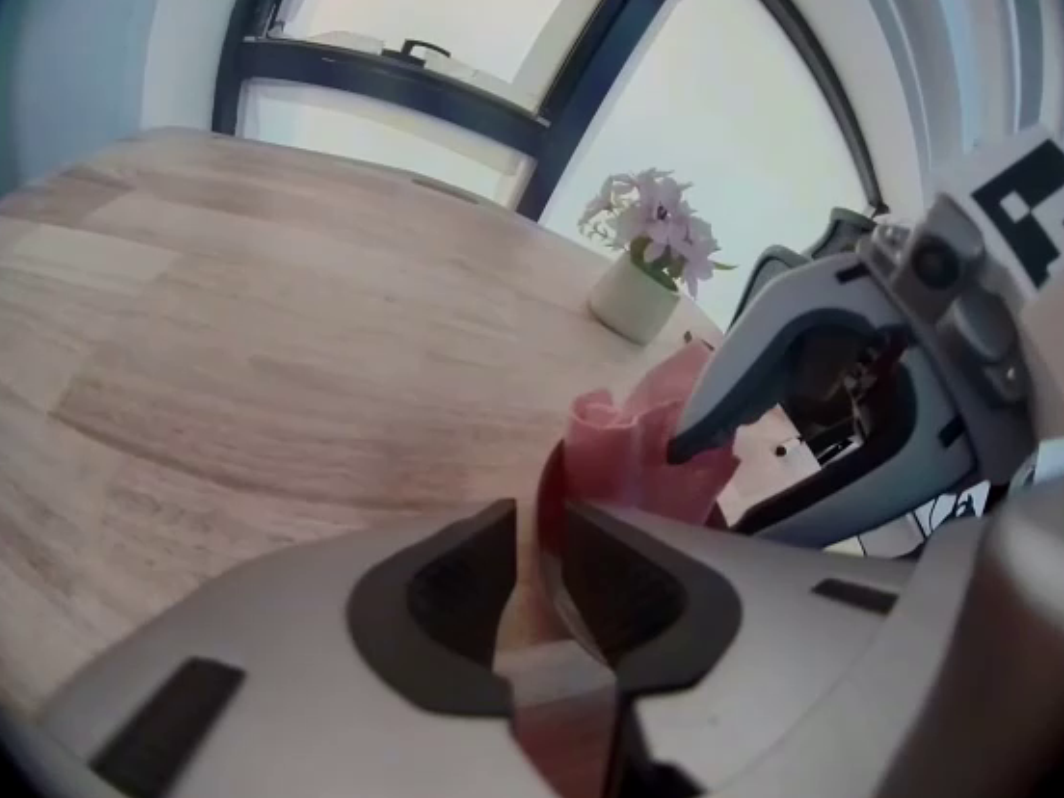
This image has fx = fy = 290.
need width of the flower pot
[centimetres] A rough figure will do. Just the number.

10

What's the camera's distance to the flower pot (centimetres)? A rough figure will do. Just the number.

32

